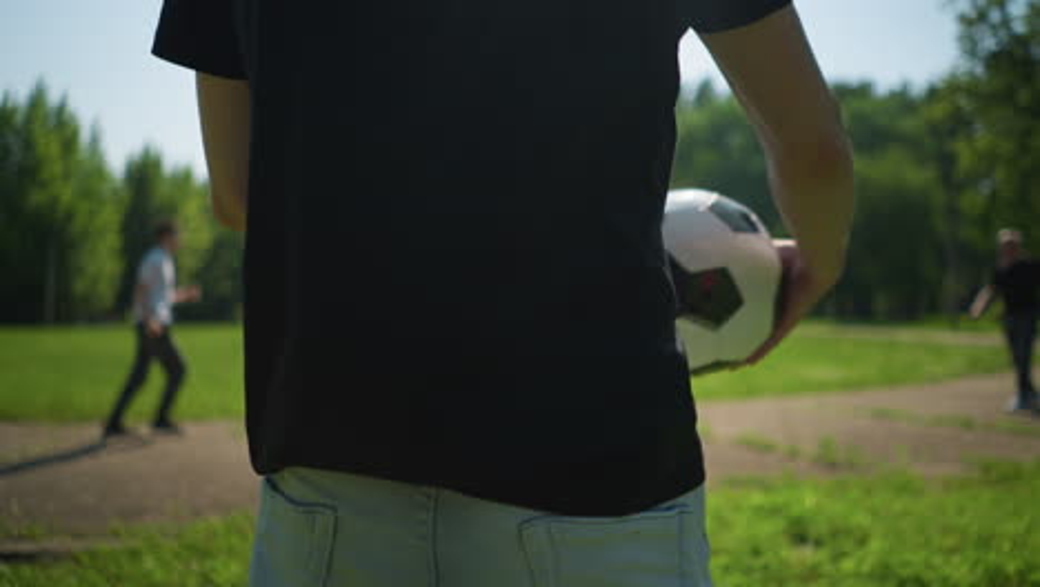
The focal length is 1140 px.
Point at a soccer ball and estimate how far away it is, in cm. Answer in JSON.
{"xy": [721, 276], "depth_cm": 140.4}
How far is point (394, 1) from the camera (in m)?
0.834
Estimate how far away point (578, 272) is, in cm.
83.4
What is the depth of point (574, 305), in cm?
83.3
